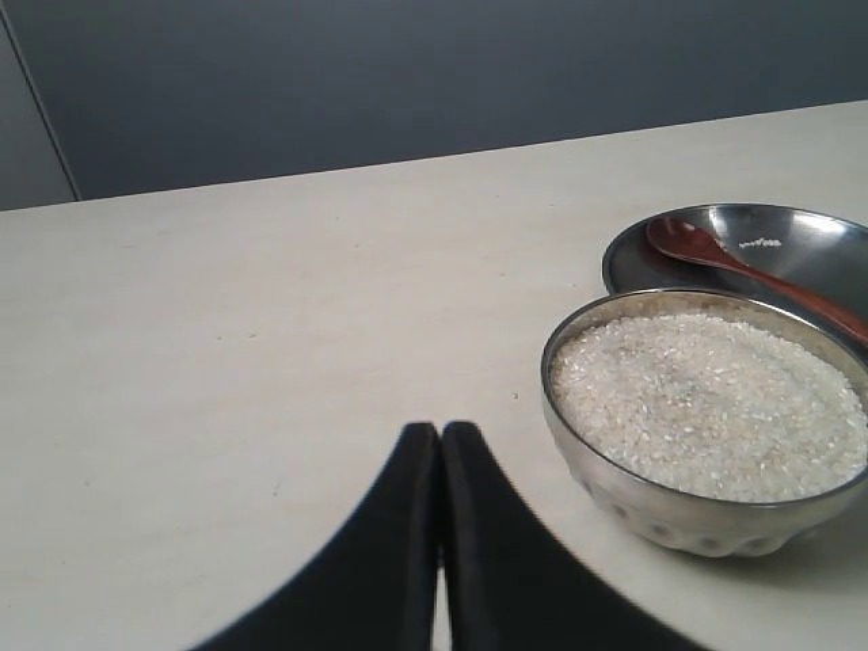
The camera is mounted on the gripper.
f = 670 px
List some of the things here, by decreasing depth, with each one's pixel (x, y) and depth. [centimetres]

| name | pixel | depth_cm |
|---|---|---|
| dark red spoon | [678, 239] | 49.4 |
| silver metal bowl | [826, 255] | 46.7 |
| white rice | [697, 404] | 28.4 |
| silver metal bowl | [663, 516] | 24.8 |

